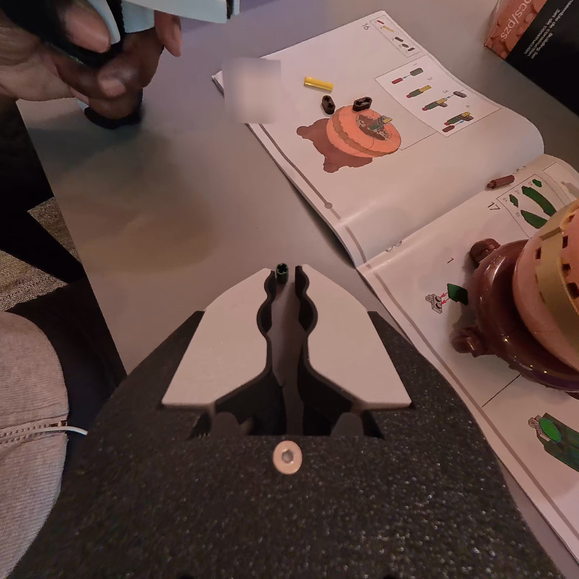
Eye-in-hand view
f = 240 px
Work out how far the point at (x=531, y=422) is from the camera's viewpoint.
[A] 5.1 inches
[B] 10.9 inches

A

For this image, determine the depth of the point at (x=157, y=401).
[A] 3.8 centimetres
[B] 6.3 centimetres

B

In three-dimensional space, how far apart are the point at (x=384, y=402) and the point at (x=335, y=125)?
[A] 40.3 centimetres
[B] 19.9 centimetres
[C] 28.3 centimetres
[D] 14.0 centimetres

B

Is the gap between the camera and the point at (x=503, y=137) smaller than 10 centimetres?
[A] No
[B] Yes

A

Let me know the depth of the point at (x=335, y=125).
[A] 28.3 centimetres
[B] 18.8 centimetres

B

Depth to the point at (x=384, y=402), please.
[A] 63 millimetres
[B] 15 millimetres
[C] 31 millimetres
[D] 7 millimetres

A

